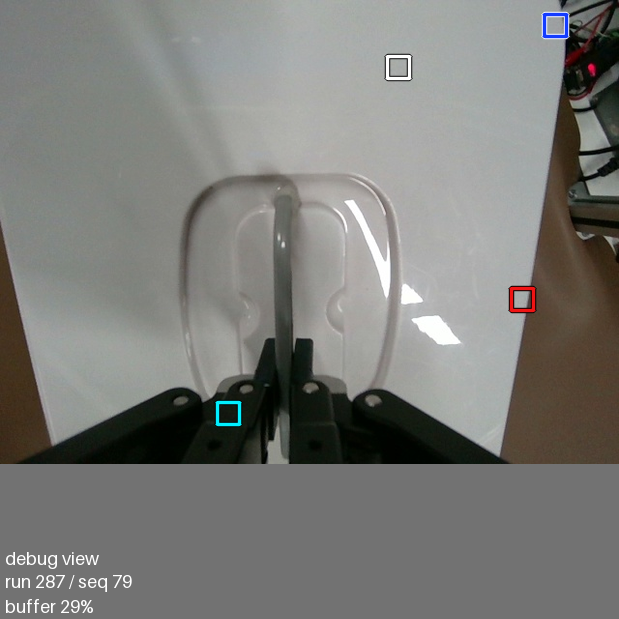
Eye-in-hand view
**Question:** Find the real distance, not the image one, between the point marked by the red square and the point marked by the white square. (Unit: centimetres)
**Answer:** 13.1 centimeters

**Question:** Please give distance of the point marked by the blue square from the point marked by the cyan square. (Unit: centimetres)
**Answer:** 19.7 centimeters

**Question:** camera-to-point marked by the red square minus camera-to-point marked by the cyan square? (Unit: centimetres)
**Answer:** 9.0 centimeters

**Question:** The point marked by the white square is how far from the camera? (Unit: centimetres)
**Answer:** 16.6 centimeters

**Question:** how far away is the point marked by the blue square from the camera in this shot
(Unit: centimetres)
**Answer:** 16.0 centimeters

